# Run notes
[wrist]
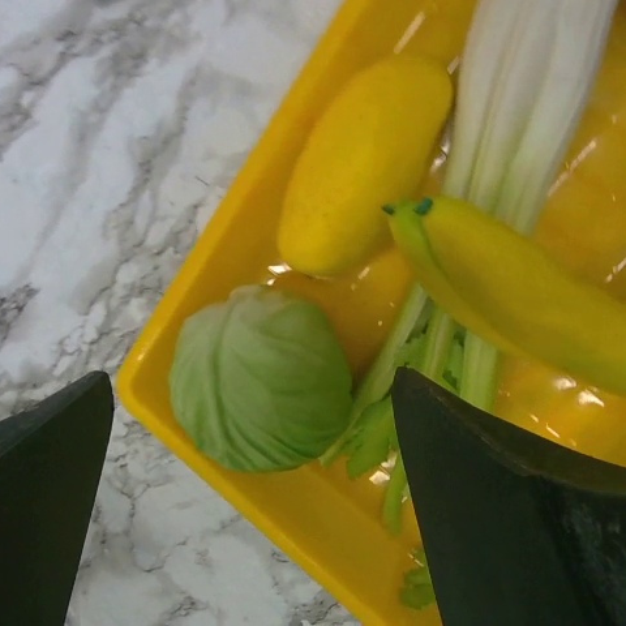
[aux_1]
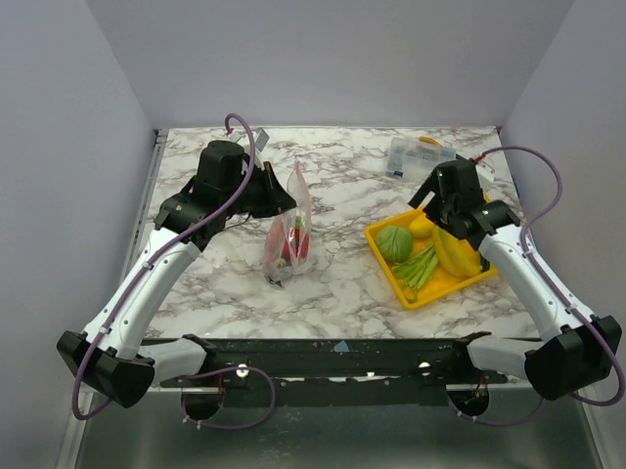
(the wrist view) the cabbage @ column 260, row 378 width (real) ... 89 millimeters.
